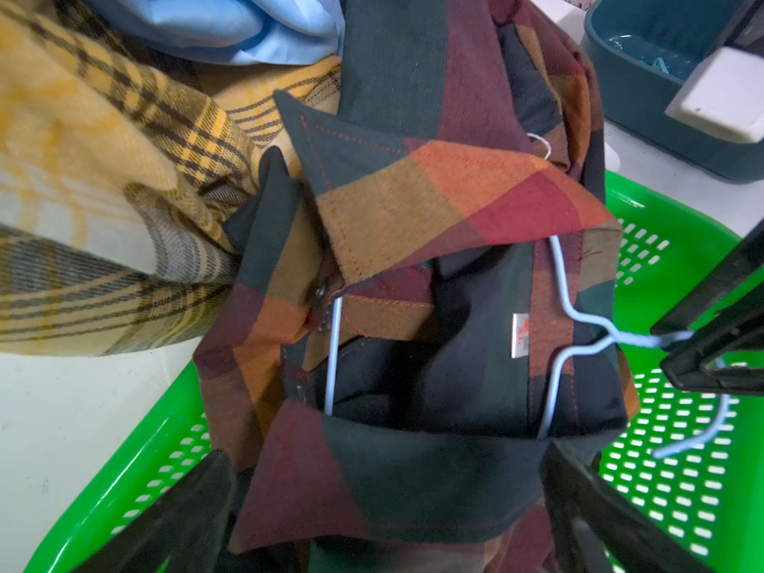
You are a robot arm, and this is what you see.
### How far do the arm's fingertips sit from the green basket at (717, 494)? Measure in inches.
6.5 inches

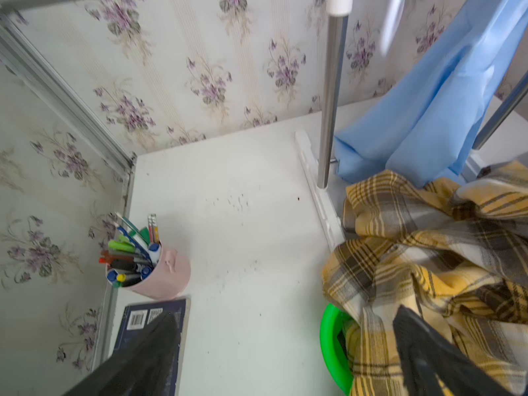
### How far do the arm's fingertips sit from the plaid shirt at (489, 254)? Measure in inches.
11.8 inches

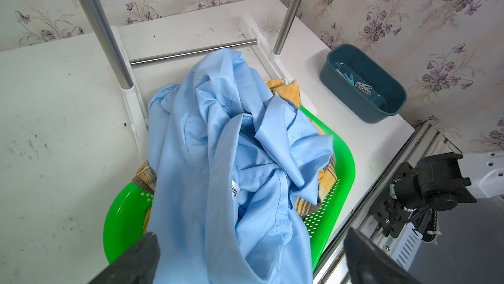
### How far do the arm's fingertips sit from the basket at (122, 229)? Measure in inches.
9.6 inches

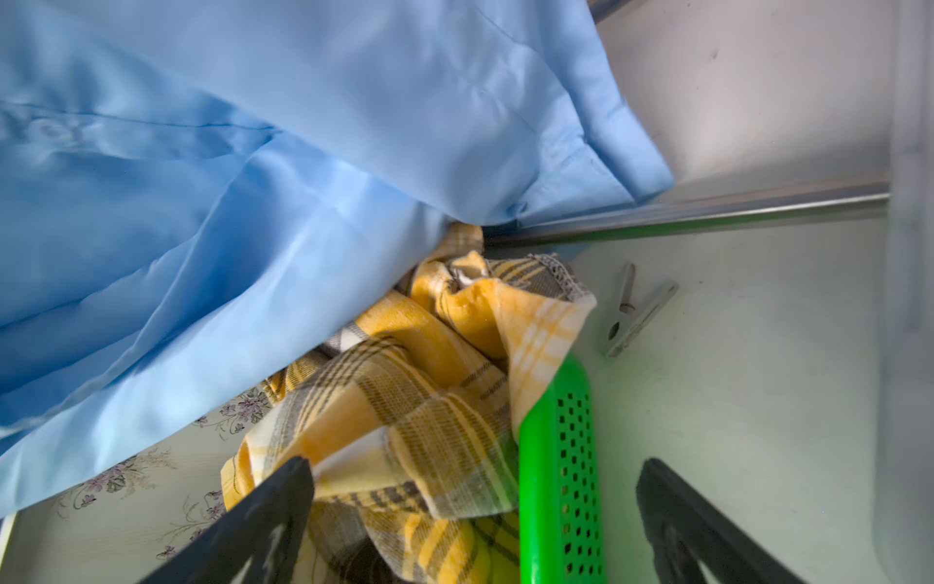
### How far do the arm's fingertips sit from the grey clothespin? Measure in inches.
5.8 inches

